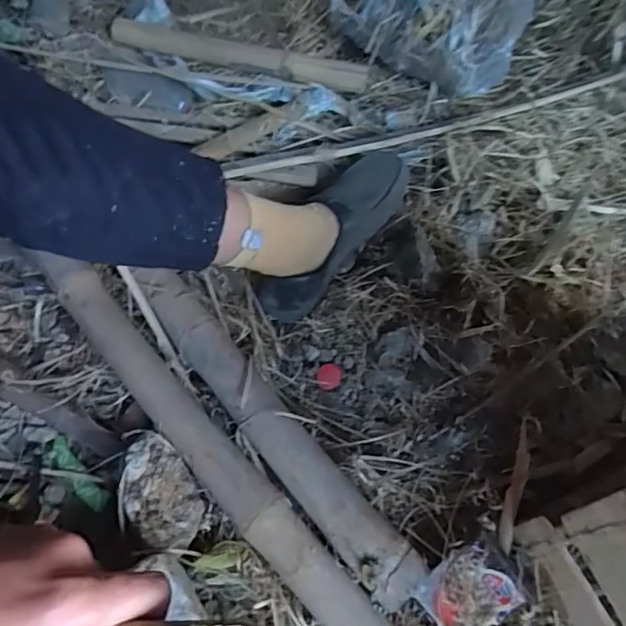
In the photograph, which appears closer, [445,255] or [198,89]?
[445,255]

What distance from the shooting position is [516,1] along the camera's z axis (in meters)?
0.750

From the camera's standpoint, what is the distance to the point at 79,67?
79.0 centimetres

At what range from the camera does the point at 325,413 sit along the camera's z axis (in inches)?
24.96

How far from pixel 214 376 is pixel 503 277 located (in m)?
0.398

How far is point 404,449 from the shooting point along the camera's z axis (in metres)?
0.608

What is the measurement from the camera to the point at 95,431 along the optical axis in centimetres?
57.4

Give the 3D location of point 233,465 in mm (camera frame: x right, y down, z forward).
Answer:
(-78, 148, 534)

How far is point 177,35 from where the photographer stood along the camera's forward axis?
86.0 centimetres

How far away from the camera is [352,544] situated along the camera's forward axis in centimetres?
50.3

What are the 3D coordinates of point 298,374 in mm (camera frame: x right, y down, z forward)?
(-18, 73, 648)

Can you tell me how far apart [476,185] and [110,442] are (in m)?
0.575

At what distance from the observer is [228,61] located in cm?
84.7

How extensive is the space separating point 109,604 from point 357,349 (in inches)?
18.09

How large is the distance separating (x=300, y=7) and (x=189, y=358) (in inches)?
25.22

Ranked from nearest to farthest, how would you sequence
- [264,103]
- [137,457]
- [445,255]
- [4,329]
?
[137,457]
[4,329]
[445,255]
[264,103]

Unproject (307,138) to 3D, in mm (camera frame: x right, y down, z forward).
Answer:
(-8, -258, 772)

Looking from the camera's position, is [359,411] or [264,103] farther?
[264,103]

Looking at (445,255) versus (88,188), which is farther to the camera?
(445,255)

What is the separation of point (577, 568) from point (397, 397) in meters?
0.242

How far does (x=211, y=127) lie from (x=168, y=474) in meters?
0.482

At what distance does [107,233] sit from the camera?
0.458m

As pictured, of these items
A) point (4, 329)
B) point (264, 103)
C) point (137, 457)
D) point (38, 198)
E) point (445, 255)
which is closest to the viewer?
point (38, 198)
